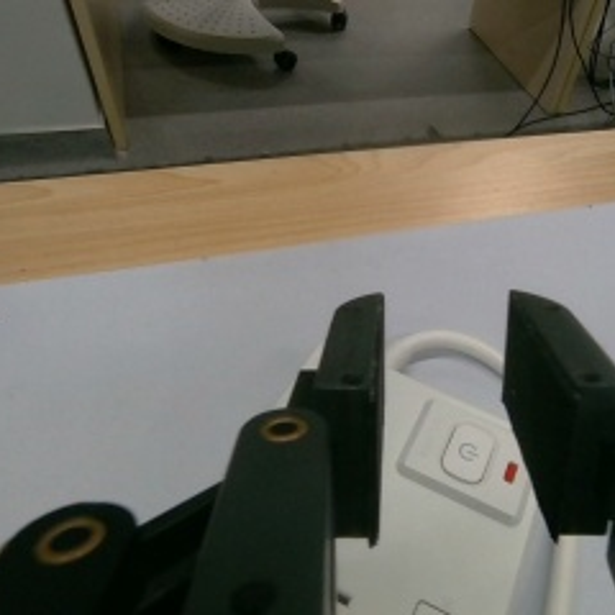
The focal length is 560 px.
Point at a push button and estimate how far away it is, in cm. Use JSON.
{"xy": [465, 454], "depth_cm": 16.7}
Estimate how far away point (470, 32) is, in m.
1.942
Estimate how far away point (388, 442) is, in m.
0.170
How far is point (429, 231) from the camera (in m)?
0.273
